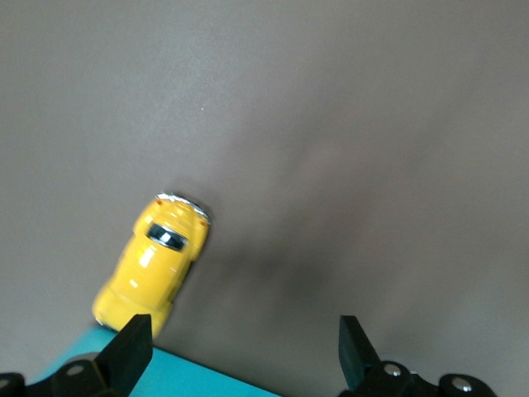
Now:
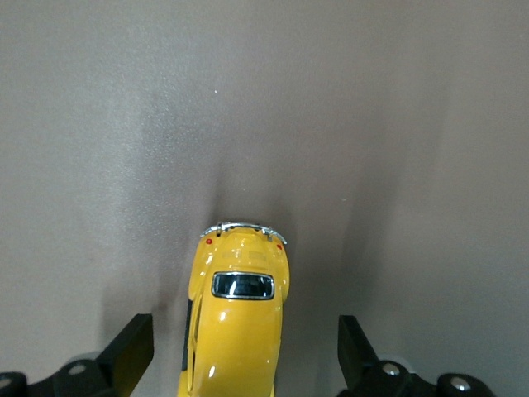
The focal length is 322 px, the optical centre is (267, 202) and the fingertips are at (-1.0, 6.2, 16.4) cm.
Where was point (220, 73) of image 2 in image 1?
[210, 97]
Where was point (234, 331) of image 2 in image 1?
[150, 263]
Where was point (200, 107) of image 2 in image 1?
[188, 115]
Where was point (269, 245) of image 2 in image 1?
[196, 219]
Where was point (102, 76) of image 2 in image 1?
[132, 72]
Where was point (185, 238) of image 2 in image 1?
[147, 194]
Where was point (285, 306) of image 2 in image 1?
[195, 263]
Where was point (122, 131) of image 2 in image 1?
[132, 112]
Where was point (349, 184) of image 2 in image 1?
[268, 201]
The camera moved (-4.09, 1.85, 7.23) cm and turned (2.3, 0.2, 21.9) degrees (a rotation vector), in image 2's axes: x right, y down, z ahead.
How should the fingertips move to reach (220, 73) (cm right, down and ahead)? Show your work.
Same point in image 1: (210, 97)
Lens distortion: small
With the camera's turn undone = (210, 97) rotated by (-2.3, -0.2, -21.9) degrees = (177, 139)
Parallax in y = 139 - 73 = 66 px
Pixels from centre = 139 - 202 = -63 px
Depth = (focal length · move down - pixels from centre · move ahead) / parallax = (322 · 1.85 - (-63) · 7.23) / 66 = (595.7 - (-455.49)) / 66 = 1051.19 / 66 = 15.9 cm
Right of the camera = (x - centre x) · depth / focal length = (220 - 267) · 15.9 / 322 = -2.3 cm
Down from the camera = (y - centre y) · depth / focal length = (73 - 202) · 15.9 / 322 = -6.4 cm
From the fingertips = (right, down, depth) - fingertips = (-2.3, -6.4, 15.9) - (-1.0, 6.2, 16.4) = (-1.3, -12.6, -0.5) cm
Would the fingertips close on that exact spot? no
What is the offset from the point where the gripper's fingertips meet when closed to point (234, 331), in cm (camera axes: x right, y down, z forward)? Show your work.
Same point in image 1: (150, 263)
Lens distortion: small
With the camera's turn undone = (150, 263) rotated by (-2.3, -0.2, -21.9) degrees = (182, 316)
Parallax in x = 182 - 234 = -52 px
Pixels from centre = 182 - 267 = -85 px
Depth = (focal length · move right - pixels from centre · move ahead) / parallax = (322 · (-4.09) - (-85) · 7.23) / (-52) = (-1316.98 - (-614.55)) / (-52) = -702.43 / (-52) = 13.5 cm
Right of the camera = (x - centre x) · depth / focal length = (234 - 267) · 13.5 / 322 = -1.4 cm
Down from the camera = (y - centre y) · depth / focal length = (331 - 202) · 13.5 / 322 = 5.4 cm
From the fingertips = (right, down, depth) - fingertips = (-1.4, 5.4, 13.5) - (-1.0, 6.2, 16.4) = (-0.4, -0.8, -2.9) cm
Would the fingertips close on that exact spot? maybe
